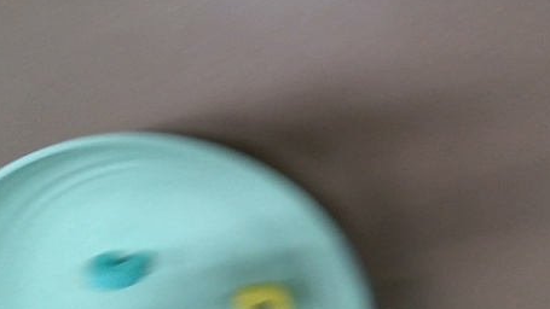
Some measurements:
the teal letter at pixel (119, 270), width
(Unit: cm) ~1.7 cm
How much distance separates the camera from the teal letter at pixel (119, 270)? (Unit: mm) ~218 mm
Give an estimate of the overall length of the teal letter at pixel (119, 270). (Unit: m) ~0.028 m
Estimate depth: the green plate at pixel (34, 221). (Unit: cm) ~21.2 cm
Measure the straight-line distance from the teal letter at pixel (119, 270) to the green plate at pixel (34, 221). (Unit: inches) ~1.7 in
